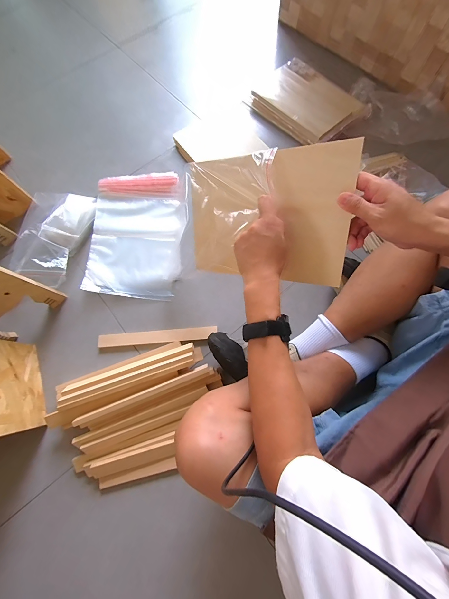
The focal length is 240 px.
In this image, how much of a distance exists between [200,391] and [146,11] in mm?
1760

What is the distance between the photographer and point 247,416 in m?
0.340

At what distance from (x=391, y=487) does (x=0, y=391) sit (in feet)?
2.272

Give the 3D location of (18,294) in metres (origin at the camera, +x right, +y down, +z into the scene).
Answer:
(-0.469, -0.011, 0.544)

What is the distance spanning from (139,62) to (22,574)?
5.343 feet

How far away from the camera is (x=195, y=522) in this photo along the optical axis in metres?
0.514

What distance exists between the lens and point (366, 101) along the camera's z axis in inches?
30.30

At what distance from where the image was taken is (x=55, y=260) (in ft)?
1.935

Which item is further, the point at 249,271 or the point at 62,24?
the point at 62,24

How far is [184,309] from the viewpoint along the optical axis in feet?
2.038

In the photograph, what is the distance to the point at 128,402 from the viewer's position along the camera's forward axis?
0.514 m

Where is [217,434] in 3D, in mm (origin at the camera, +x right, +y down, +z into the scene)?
(-10, 185, 317)

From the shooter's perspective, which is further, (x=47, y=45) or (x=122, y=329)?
(x=47, y=45)

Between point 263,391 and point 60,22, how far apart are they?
5.690 ft

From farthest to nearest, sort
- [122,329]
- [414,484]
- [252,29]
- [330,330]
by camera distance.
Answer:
1. [252,29]
2. [122,329]
3. [330,330]
4. [414,484]

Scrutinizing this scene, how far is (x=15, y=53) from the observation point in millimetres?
1013

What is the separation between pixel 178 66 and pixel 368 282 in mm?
1087

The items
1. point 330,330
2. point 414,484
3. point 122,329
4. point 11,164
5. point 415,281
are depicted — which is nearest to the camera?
point 414,484

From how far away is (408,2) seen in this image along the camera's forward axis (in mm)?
688

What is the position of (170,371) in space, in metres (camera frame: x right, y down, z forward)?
(-0.119, 0.161, 0.520)

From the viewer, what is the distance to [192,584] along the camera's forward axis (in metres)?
0.449

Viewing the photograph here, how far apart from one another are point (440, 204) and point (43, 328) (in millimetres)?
909
